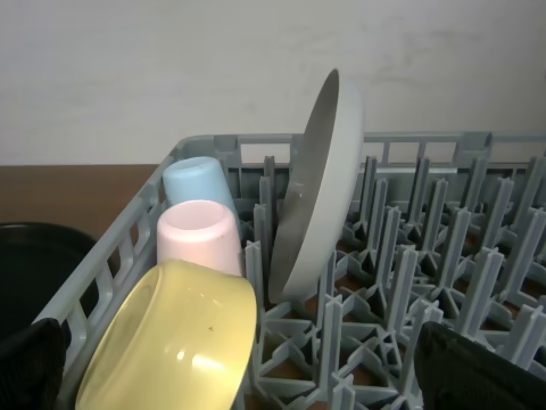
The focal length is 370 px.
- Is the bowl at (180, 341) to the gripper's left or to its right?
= left
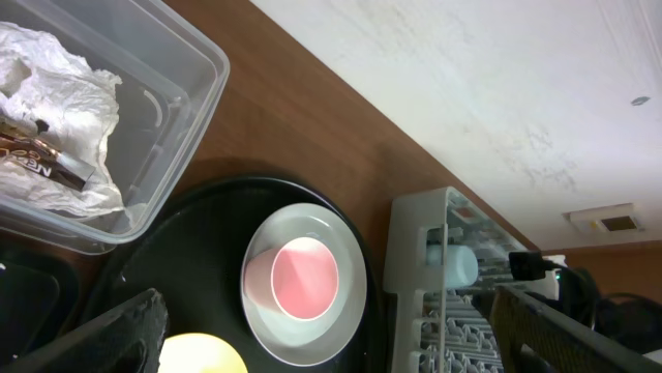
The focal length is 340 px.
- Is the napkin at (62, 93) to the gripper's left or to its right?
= left
